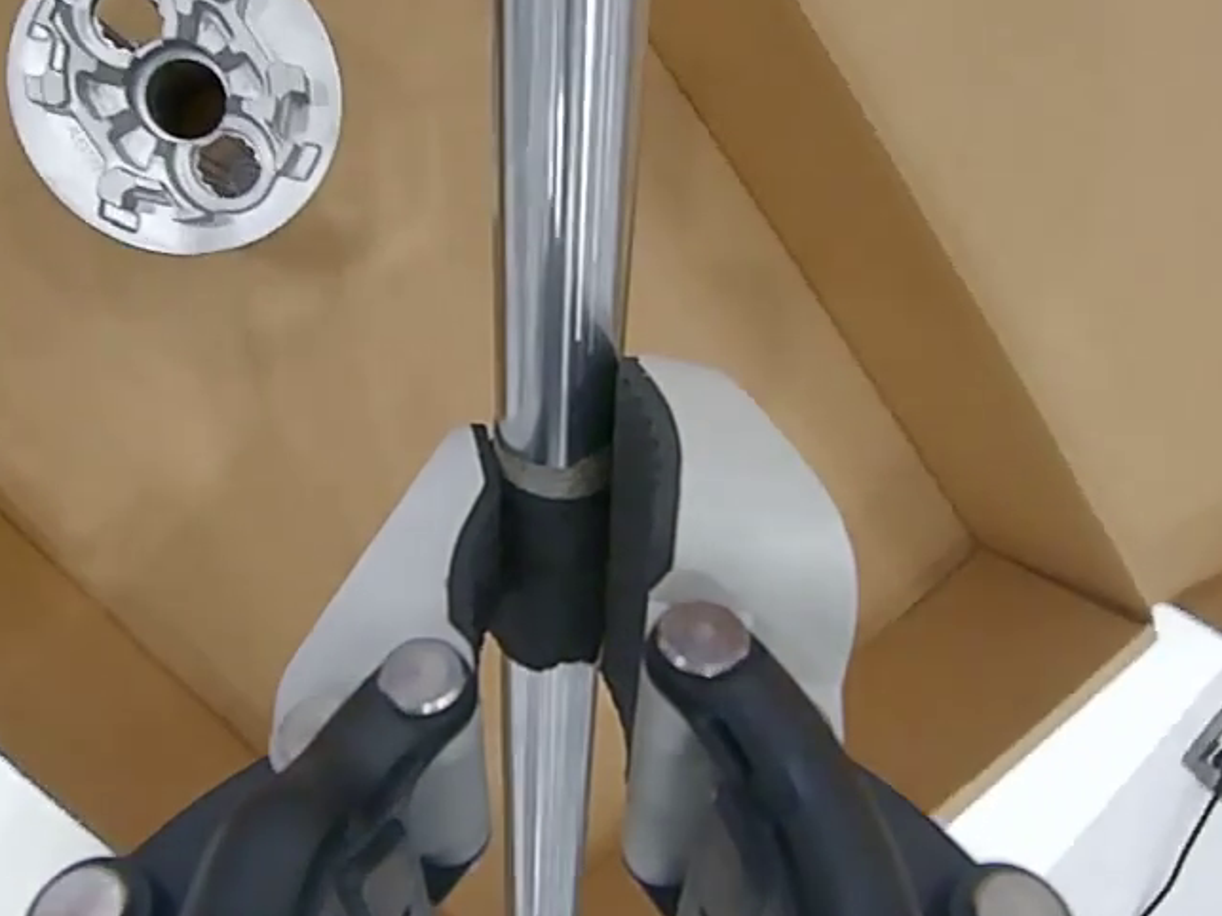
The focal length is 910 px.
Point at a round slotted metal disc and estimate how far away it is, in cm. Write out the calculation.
Position in the image: (173, 73)
Edge pixels: (8, 88), (339, 88)
Size in pixels = 339 - 8 = 331 px
True size ≈ 5.6 cm
Depth = focal length × true size / size in pixels = 910 × 5.6 / 331 = 15.4 cm
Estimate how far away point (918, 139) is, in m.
0.175
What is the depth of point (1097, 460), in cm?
19.6
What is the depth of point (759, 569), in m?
0.091
